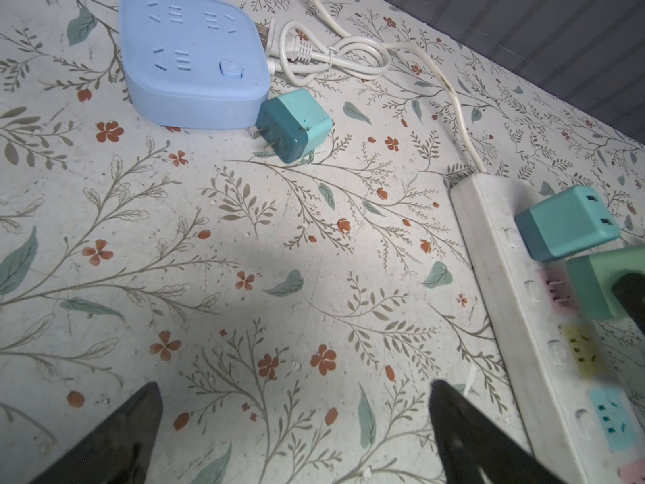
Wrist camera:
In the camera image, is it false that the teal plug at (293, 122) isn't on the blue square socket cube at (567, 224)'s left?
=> Yes.
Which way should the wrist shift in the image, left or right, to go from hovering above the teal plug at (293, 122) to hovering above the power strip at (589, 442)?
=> Right.
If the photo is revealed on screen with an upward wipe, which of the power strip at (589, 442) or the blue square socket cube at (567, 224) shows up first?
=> The power strip.
